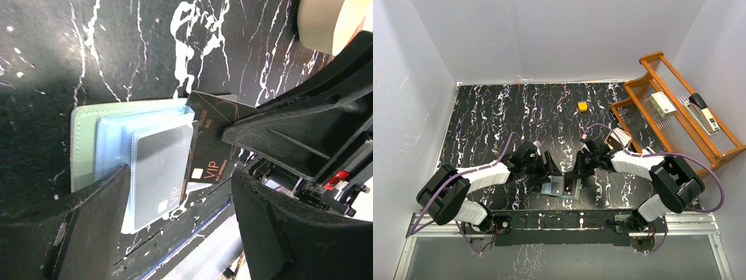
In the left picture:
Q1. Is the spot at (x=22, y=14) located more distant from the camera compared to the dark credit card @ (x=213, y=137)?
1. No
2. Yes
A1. 1. No

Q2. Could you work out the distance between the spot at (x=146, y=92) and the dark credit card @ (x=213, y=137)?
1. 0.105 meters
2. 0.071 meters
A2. 2. 0.071 meters

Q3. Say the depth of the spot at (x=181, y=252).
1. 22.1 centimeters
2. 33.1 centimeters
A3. 2. 33.1 centimeters

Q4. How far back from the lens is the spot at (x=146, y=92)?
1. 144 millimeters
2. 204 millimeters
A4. 1. 144 millimeters

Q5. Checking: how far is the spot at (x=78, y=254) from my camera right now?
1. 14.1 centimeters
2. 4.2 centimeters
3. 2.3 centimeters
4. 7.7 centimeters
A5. 4. 7.7 centimeters

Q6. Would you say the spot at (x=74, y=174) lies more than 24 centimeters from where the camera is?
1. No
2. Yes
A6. 1. No

